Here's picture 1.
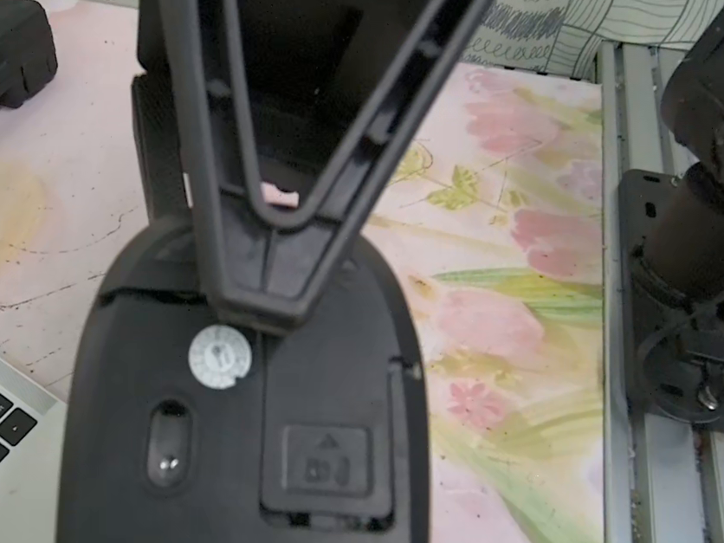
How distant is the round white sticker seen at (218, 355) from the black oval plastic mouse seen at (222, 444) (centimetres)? 1.3 cm
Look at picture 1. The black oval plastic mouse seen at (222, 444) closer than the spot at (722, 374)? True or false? true
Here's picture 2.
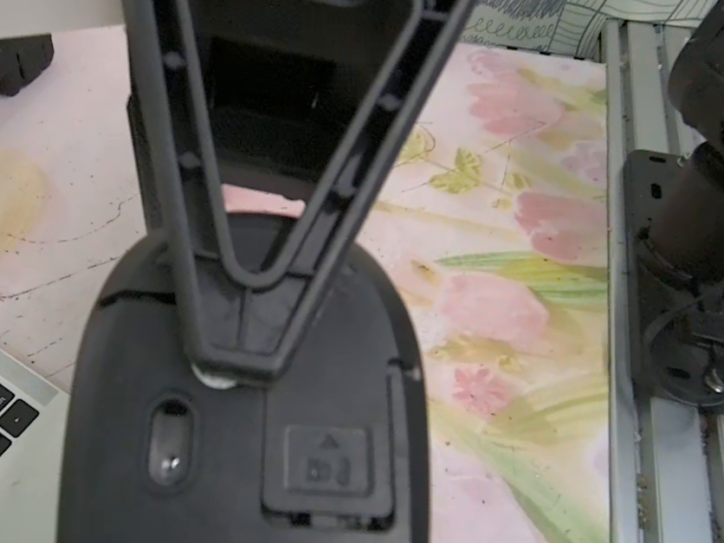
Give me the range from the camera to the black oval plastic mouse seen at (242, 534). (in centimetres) 7.3 cm
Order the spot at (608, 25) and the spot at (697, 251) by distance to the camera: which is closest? the spot at (697, 251)
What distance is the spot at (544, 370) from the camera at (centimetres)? 34.7 cm
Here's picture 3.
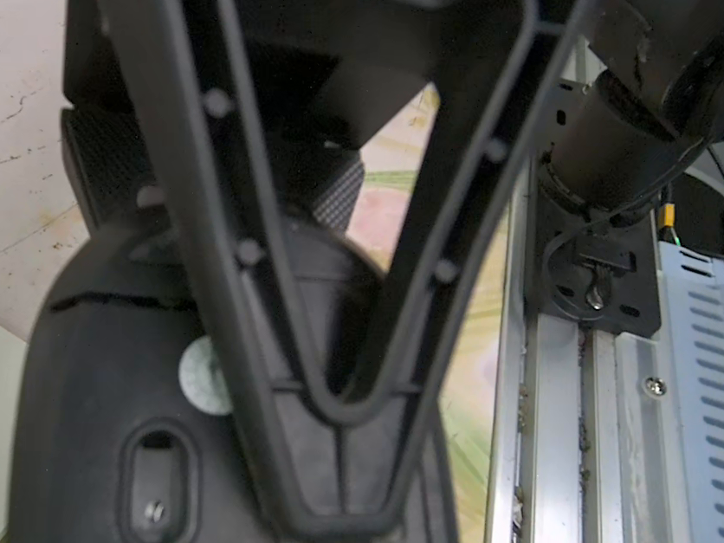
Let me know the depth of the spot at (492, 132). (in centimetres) 7.8 cm
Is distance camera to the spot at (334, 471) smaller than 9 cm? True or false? true
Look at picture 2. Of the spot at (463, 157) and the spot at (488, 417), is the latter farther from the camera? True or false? false
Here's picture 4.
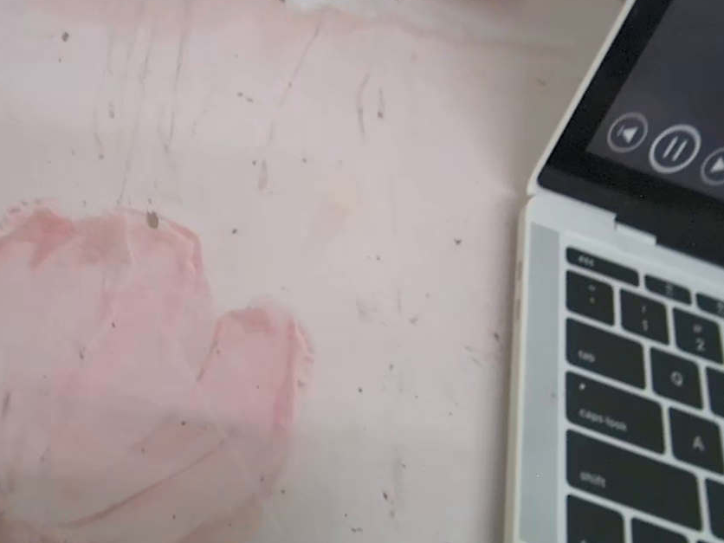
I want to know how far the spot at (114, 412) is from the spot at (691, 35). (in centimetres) 20.6 cm
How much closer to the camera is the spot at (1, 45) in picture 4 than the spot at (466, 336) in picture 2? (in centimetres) 16.1 cm
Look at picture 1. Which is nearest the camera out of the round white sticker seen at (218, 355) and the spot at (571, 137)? the round white sticker seen at (218, 355)
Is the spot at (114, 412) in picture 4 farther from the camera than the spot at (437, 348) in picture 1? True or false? false
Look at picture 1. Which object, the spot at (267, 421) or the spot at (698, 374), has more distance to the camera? the spot at (698, 374)
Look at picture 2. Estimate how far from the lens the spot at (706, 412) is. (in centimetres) 34.3 cm
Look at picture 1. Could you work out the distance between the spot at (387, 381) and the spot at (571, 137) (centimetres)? 47.1 cm
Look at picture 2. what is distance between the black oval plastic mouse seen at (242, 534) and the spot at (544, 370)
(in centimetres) 29.7 cm
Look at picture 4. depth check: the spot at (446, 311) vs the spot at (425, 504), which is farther the spot at (446, 311)
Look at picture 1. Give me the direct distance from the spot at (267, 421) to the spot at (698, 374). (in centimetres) 32.7 cm
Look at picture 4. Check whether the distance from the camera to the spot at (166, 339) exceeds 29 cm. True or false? false
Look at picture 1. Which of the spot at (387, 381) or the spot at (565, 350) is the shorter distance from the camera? the spot at (387, 381)
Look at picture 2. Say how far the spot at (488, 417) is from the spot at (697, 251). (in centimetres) 14.6 cm
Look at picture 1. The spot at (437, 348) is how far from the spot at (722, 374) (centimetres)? 14.3 cm
